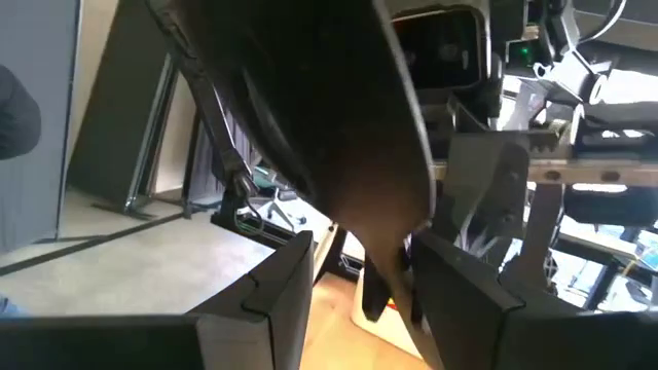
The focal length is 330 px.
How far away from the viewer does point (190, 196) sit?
2868 mm

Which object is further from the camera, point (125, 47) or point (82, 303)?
point (125, 47)

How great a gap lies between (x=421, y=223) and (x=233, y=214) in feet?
2.237

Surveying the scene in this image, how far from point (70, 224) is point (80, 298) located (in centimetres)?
78.9

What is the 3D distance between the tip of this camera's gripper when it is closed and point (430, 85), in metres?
0.089

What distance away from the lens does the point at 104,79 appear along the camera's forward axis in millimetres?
2328

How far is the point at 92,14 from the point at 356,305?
262.6cm

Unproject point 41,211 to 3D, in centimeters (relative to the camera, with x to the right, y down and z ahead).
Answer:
(-158.6, 14.2, 176.6)

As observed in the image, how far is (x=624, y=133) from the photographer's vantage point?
13.9cm

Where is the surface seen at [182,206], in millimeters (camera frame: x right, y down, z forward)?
(-1294, 180, 2800)

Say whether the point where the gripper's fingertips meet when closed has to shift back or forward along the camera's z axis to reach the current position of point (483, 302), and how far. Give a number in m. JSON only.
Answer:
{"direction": "back", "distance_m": 0.045}

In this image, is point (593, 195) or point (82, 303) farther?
point (82, 303)

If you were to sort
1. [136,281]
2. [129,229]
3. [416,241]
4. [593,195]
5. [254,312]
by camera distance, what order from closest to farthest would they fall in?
[254,312], [416,241], [593,195], [136,281], [129,229]

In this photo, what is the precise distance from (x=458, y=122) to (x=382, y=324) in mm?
432

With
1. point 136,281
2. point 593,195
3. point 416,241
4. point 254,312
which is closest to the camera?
point 254,312

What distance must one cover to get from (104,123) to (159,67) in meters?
0.588

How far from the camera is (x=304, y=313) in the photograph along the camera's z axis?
0.088 meters

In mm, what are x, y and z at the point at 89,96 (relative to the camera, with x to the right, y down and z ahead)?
(-1752, -635, 2339)

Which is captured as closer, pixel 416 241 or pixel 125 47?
pixel 416 241

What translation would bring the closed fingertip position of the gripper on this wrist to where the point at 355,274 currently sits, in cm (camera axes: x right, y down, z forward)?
(3.0, 16.2, 55.7)

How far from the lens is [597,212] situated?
16.2 cm

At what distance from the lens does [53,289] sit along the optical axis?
1.506 m

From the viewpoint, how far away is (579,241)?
1.006m

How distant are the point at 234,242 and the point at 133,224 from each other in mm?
702

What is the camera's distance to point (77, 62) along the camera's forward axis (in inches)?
63.88

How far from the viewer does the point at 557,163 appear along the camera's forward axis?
145 mm

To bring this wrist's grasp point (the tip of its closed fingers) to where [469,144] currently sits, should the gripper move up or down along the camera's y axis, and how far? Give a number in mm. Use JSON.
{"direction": "up", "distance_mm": 36}
